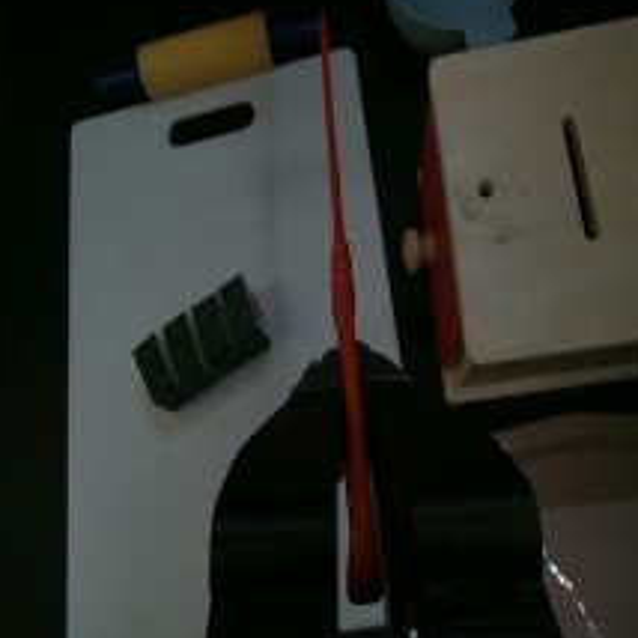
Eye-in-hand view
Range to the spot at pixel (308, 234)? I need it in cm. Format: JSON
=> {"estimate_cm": 39.0}
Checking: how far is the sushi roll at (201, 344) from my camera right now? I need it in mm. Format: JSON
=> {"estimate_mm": 346}
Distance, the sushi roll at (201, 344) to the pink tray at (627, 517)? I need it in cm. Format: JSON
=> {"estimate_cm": 31.3}
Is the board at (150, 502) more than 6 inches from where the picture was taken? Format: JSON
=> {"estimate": true}
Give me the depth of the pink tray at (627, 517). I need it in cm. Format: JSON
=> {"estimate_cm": 31.4}
